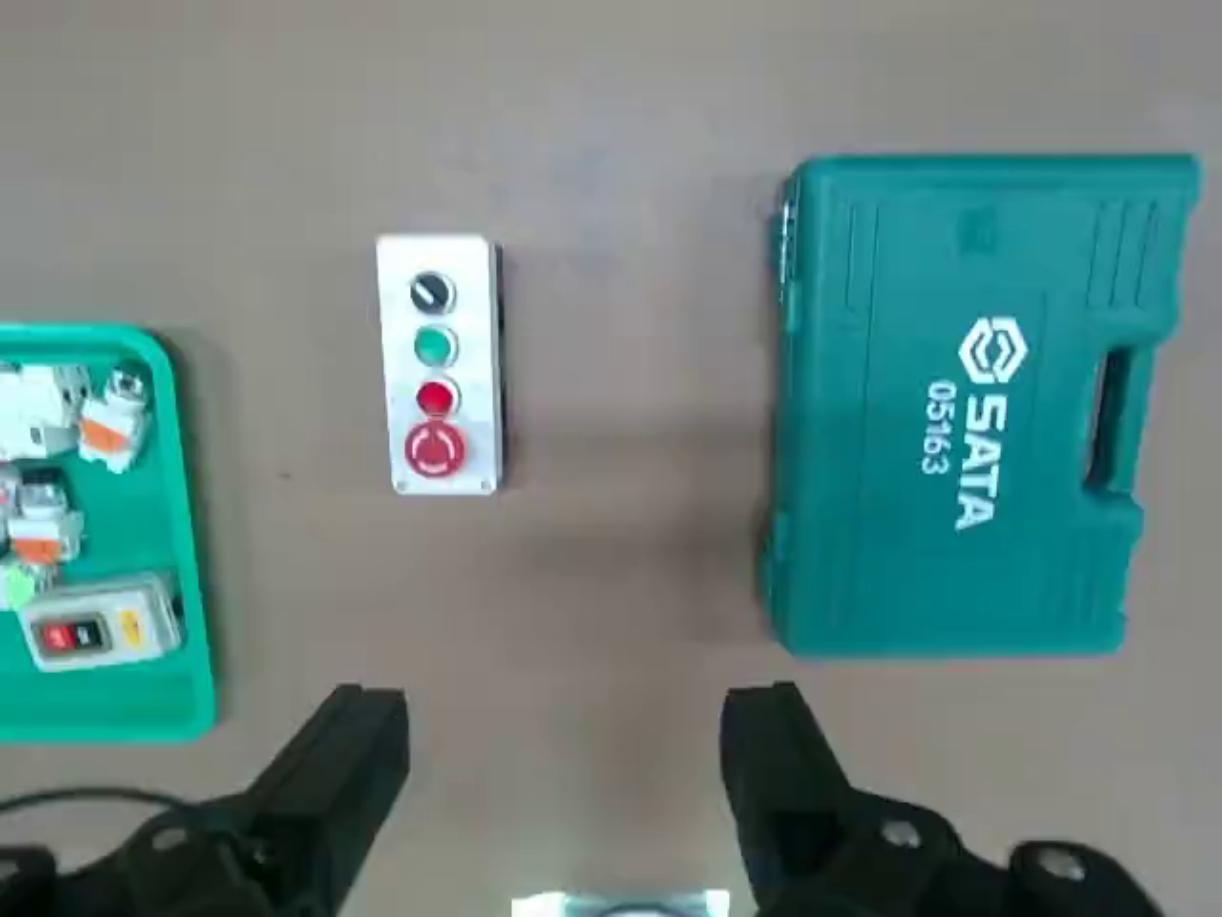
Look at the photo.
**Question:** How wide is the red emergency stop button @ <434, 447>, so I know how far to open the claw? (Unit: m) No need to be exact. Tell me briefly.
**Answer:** The span of the red emergency stop button @ <434, 447> from edge to edge is 0.04 m.

